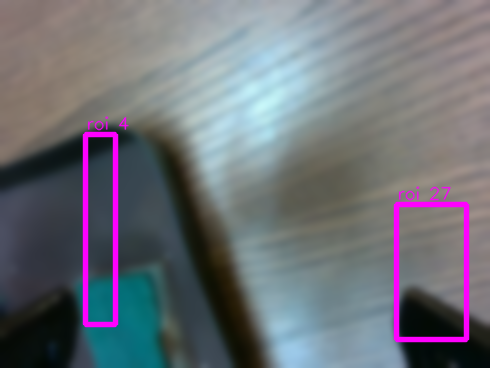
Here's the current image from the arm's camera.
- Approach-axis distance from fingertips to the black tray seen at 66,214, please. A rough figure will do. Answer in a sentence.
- The gripper's remaining advance to be level with the black tray seen at 66,214 is 0.13 m.
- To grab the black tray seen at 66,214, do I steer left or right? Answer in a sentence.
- In this image, the black tray seen at 66,214 sits on the gripper's left.
